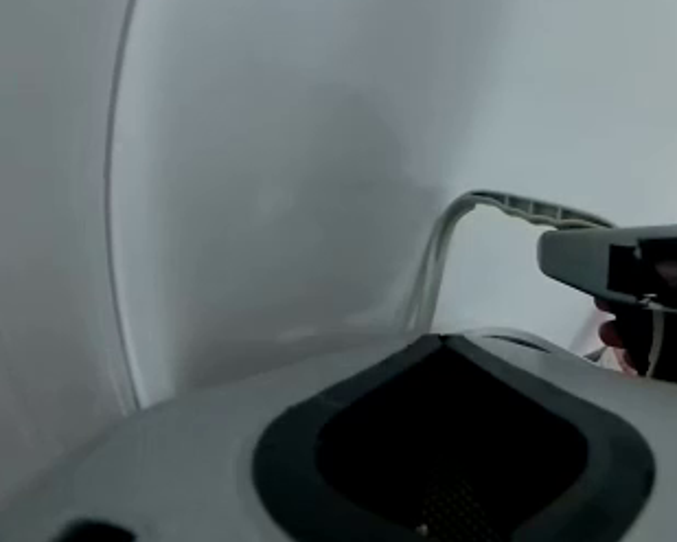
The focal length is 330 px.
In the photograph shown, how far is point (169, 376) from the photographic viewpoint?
27.6cm

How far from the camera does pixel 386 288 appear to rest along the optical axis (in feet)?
0.92

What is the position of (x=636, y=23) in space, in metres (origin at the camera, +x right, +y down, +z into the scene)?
(0.283, -0.230, 0.173)

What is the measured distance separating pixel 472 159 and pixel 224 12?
19.2cm

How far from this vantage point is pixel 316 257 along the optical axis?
0.24 metres

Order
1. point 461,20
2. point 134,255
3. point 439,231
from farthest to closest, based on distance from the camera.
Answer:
point 439,231
point 134,255
point 461,20

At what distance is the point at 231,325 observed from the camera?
26.0cm

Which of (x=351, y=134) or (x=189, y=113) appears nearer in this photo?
(x=189, y=113)

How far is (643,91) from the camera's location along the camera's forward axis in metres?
0.22

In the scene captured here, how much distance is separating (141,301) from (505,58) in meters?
0.31

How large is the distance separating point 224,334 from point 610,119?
407 millimetres

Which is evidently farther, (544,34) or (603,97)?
(603,97)

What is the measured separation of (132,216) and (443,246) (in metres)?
0.23

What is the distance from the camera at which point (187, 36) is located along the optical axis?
14.3 centimetres

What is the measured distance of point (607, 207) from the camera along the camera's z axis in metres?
0.31

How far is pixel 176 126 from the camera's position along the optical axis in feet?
0.56

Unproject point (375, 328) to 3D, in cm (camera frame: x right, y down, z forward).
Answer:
(3.2, 5.1, 30.5)

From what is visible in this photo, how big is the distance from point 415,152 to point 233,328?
0.18 metres

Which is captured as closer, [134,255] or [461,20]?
[461,20]

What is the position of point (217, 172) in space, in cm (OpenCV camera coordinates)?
(-7.2, -5.4, 19.0)

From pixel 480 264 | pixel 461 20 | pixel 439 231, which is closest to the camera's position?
pixel 461 20

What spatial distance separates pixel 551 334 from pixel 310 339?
37.4 centimetres

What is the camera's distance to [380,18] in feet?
0.50
